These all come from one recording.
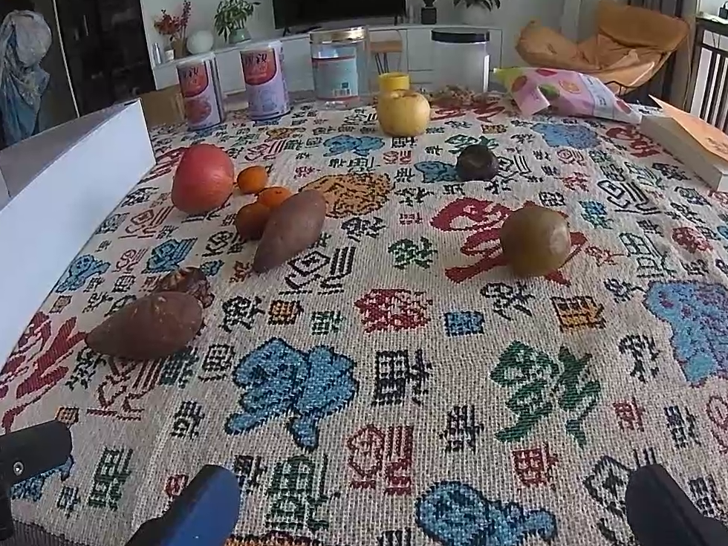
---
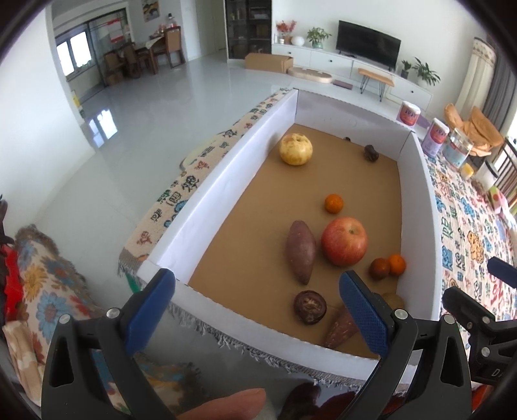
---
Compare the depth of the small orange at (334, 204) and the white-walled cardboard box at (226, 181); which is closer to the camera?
The white-walled cardboard box.
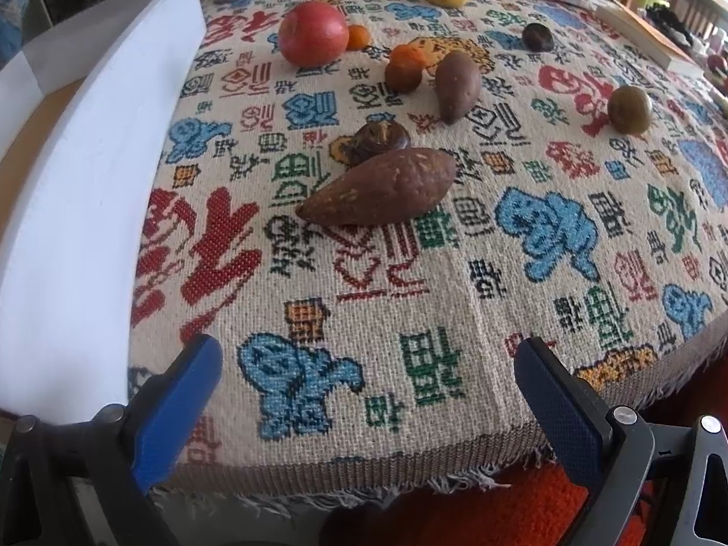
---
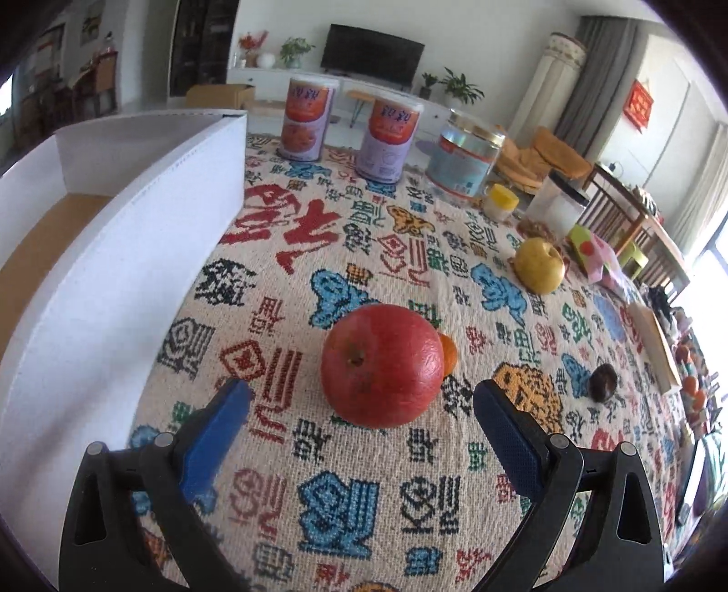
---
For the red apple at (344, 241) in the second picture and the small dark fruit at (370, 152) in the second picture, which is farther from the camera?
The small dark fruit.
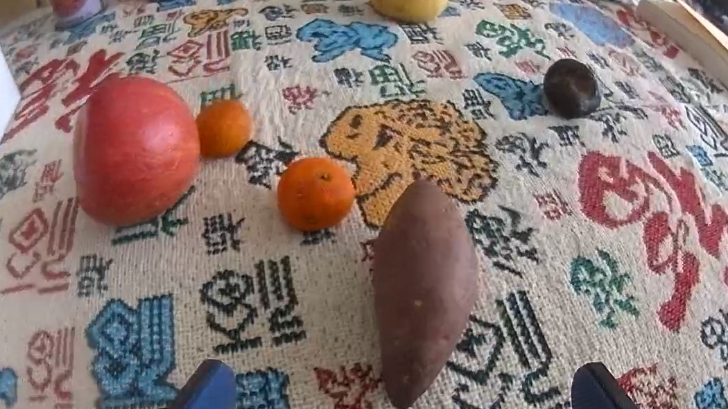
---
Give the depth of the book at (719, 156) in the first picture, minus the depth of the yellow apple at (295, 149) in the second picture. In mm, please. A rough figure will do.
81 millimeters.
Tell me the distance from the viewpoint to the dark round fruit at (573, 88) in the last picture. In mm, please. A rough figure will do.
248 millimeters.
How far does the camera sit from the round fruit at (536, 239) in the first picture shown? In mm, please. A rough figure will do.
281 millimeters.
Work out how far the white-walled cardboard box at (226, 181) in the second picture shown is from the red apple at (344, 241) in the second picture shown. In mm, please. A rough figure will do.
166 millimeters.
